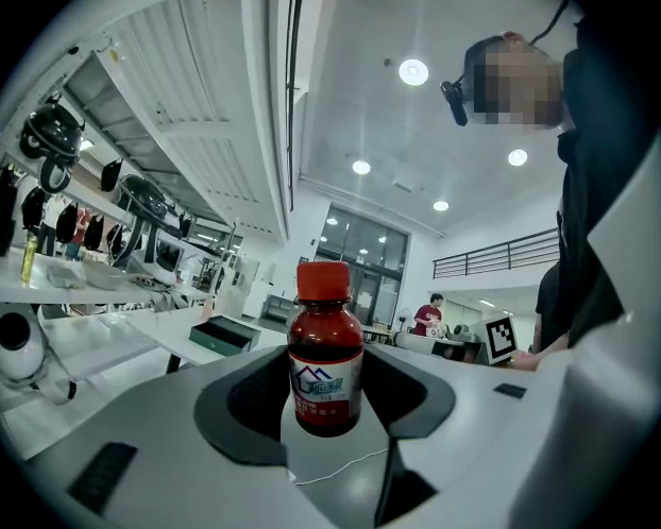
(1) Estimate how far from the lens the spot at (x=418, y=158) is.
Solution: Around 3.68 meters.
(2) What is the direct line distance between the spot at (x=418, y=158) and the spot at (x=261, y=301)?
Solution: Around 5.88 meters.
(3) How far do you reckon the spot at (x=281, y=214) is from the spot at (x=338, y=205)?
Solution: Around 3.11 meters.
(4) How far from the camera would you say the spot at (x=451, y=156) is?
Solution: Around 3.20 meters.
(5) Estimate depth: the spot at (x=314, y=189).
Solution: Around 5.64 meters.
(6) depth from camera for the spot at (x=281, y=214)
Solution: Around 3.33 meters.
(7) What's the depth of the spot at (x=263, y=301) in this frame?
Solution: Around 4.24 meters.
